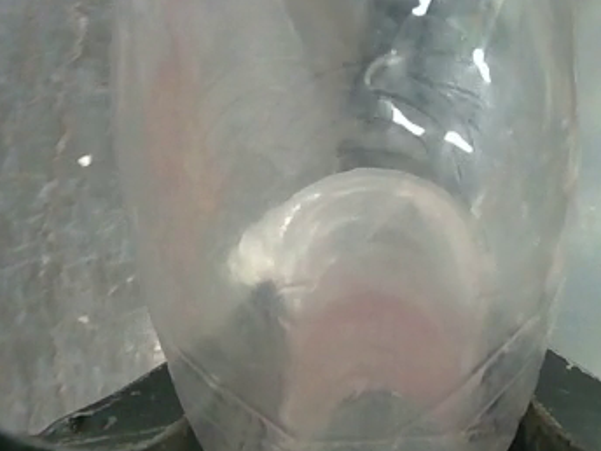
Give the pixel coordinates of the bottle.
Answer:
[355, 131]

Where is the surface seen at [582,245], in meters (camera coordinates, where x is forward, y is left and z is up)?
(0.501, -0.215, -0.016)

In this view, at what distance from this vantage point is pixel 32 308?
393 millimetres

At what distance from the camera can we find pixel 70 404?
38.0cm

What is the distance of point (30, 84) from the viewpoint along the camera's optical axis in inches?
17.32

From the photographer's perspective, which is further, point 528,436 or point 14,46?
point 14,46

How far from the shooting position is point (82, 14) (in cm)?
46.8

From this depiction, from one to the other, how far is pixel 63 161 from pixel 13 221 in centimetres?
4.6

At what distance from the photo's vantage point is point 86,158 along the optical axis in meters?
0.432

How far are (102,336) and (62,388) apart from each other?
3.3cm

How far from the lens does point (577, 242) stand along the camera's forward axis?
1.641ft

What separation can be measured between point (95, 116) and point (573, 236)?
1.144 ft

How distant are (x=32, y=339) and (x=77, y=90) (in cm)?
15.9

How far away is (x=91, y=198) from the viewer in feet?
1.388

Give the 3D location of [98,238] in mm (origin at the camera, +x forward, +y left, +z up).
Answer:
(415, 116, -7)

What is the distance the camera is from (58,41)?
1.497 ft
